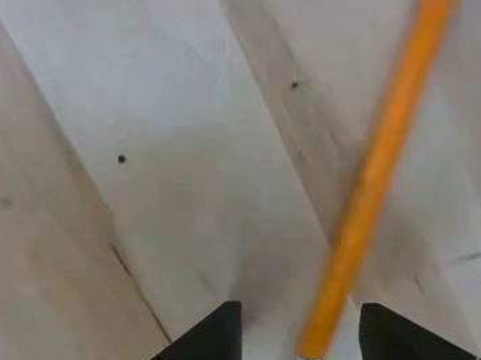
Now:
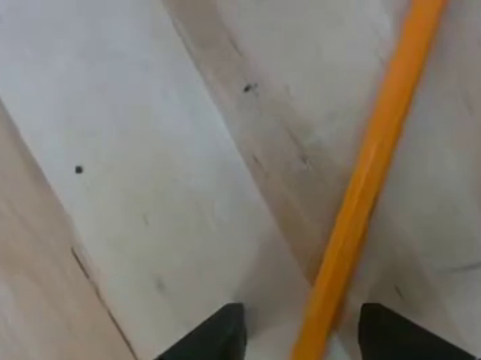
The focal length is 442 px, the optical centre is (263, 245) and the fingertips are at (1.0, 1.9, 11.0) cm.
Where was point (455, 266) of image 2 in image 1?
[457, 256]
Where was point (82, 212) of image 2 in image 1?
[123, 203]
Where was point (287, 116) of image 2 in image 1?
[328, 112]
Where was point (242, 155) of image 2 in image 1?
[288, 150]
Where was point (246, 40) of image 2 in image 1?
[295, 38]
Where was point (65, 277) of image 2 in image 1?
[103, 274]
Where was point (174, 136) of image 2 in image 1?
[223, 129]
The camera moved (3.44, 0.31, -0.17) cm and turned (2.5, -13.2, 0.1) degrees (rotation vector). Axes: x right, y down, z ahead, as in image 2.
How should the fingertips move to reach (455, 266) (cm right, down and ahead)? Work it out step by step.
In image 1: (457, 256)
Lens distortion: small
Corrected for the turn = (457, 256) rotated by (-2.5, 13.2, -0.1) degrees = (596, 278)
Disparity in x = 596 - 455 = 141 px
Pixels from centre = 596 - 263 = 333 px
Depth = (focal length * move right - pixels from centre * move ahead) / disparity = (442 * 3.44 - 333 * (-0.17)) / 141 = (1520.48 - (-56.61)) / 141 = 1577.09 / 141 = 11.2 cm
Right of the camera = (x - centre x) * depth / focal length = (455 - 263) * 11.2 / 442 = 4.9 cm
Down from the camera = (y - centre y) * depth / focal length = (266 - 245) * 11.2 / 442 = 0.5 cm
From the fingertips = (right, down, depth) - fingertips = (4.9, 0.5, 11.2) - (1.0, 1.9, 11.0) = (3.9, -1.4, 0.2) cm
Between the fingers? maybe
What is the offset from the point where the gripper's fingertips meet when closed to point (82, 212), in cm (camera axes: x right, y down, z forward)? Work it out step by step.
In image 1: (123, 203)
Lens distortion: small
Corrected for the turn = (123, 203) rotated by (-2.5, 13.2, -0.1) degrees = (229, 224)
Disparity in x = 229 - 82 = 147 px
Pixels from centre = 229 - 263 = -34 px
Depth = (focal length * move right - pixels from centre * move ahead) / disparity = (442 * 3.44 - (-34) * (-0.17)) / 147 = (1520.48 - 5.78) / 147 = 1514.7 / 147 = 10.3 cm
Right of the camera = (x - centre x) * depth / focal length = (82 - 263) * 10.3 / 442 = -4.2 cm
Down from the camera = (y - centre y) * depth / focal length = (212 - 245) * 10.3 / 442 = -0.8 cm
From the fingertips = (right, down, depth) - fingertips = (-4.2, -0.8, 10.3) - (1.0, 1.9, 11.0) = (-5.2, -2.7, -0.7) cm
Between the fingers? no
